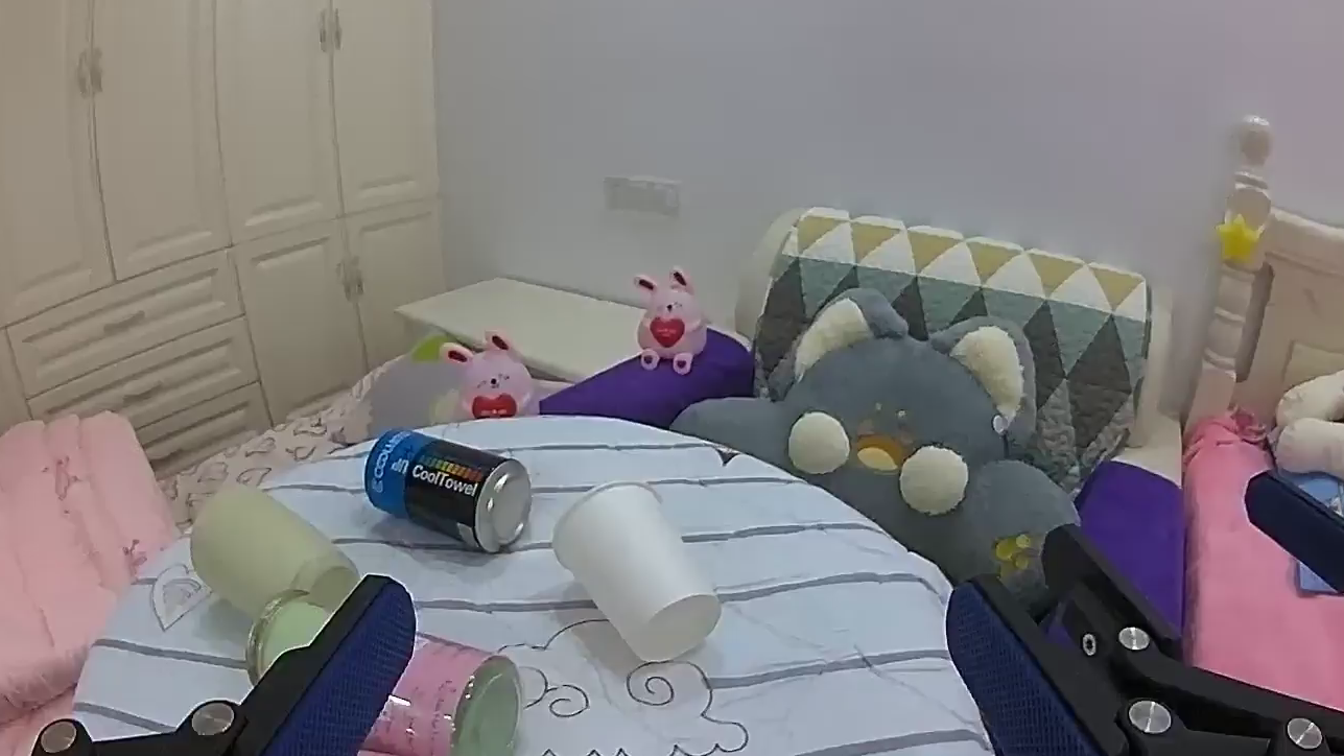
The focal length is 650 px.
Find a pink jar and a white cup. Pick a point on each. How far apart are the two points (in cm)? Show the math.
Pink jar: pixel (451, 713), depth ≈ 22.9 cm
White cup: pixel (637, 570), depth ≈ 32.6 cm
Difference across the image ≈ 8.2 cm
Depth difference = 32.6 - 22.9 = 9.7 cm
Straight-line distance = sqrt(difference across the image^2 + depth difference^2) = sqrt(8.2^2 + 9.7^2) = 12.7 cm
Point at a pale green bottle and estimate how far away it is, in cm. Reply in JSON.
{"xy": [274, 551], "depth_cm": 31.2}
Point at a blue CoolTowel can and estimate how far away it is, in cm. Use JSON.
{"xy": [451, 487], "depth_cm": 39.8}
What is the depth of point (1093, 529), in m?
0.63
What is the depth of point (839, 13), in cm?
105.8
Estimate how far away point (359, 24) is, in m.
1.66
